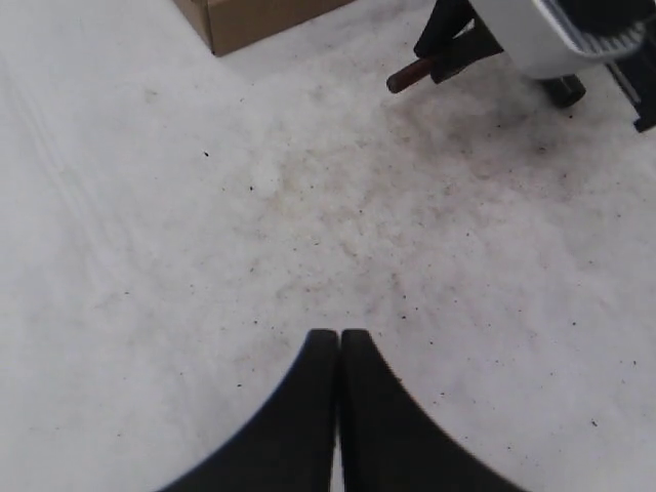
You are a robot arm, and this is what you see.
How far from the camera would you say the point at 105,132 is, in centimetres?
28cm.
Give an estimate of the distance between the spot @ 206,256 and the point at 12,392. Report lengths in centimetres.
10cm.
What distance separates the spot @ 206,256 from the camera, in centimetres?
25cm.
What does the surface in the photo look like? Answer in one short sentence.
It is a pale, whitish surface with dark specks and brownish stains.
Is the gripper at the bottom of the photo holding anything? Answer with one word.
No
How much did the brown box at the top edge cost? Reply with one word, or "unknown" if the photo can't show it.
Unknown
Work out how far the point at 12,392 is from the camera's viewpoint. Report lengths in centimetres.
22cm.
